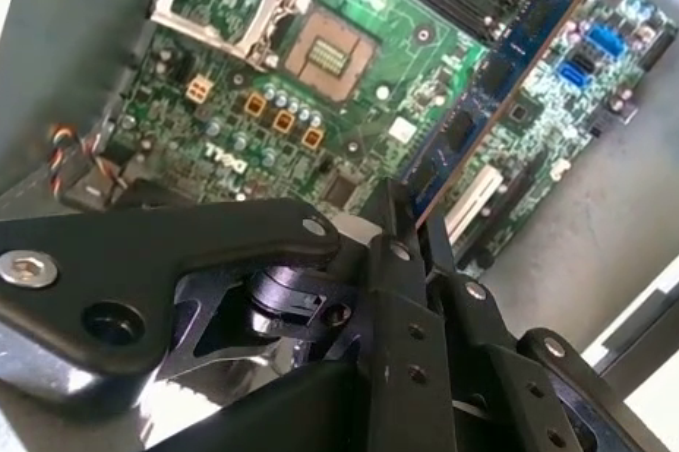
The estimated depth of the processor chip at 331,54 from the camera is 31.8 centimeters.
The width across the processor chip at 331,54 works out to 4.0 centimeters.
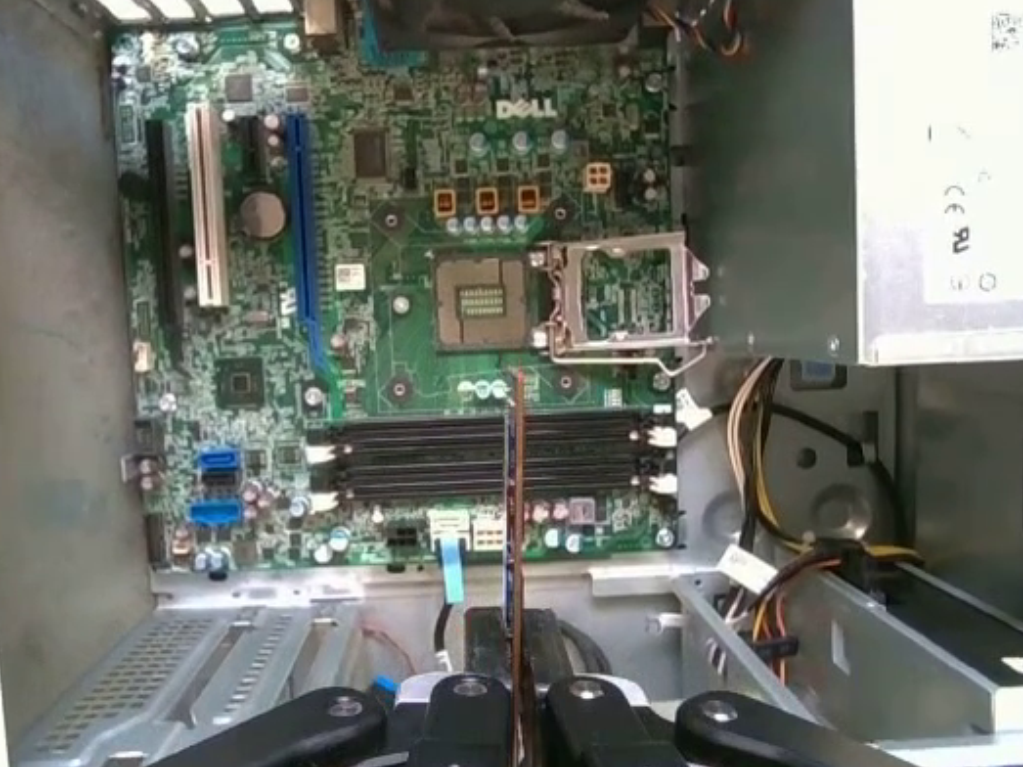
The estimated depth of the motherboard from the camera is 34.3 centimeters.
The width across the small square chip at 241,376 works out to 2.2 centimeters.
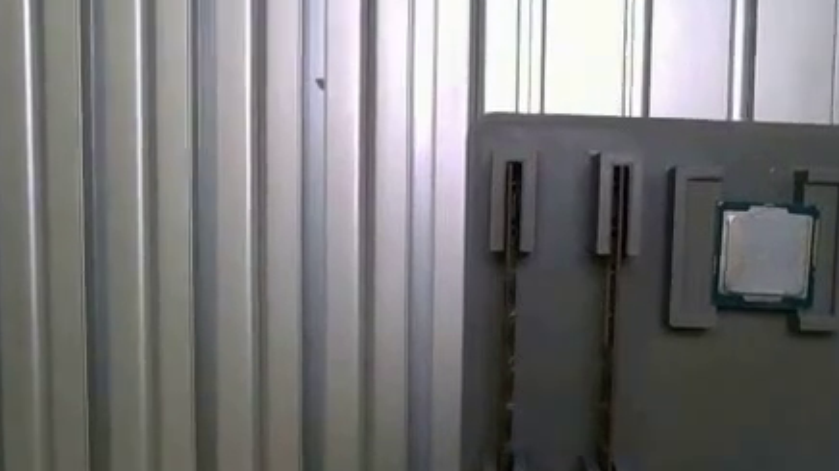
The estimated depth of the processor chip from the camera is 26.6 centimeters.
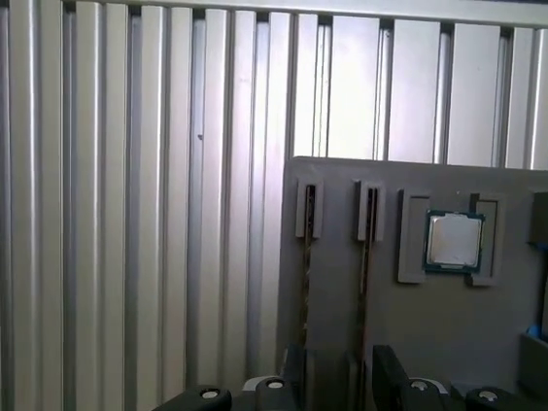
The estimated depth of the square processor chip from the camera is 23.2 centimeters.
